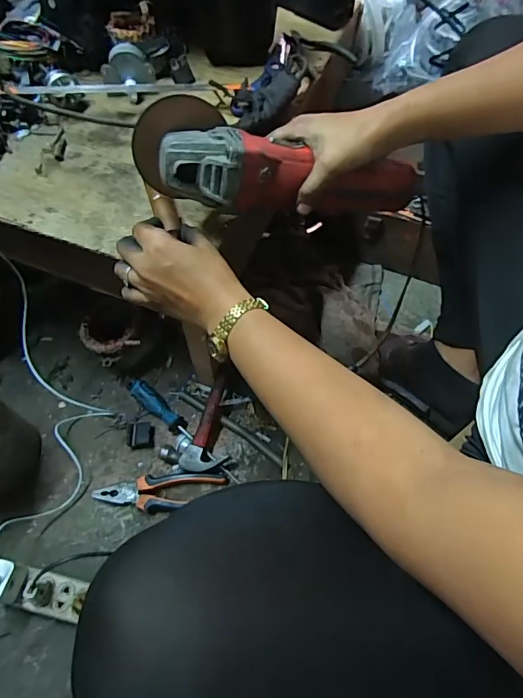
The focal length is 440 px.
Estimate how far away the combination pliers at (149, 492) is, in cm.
64.1
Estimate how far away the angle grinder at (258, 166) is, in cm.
43.9
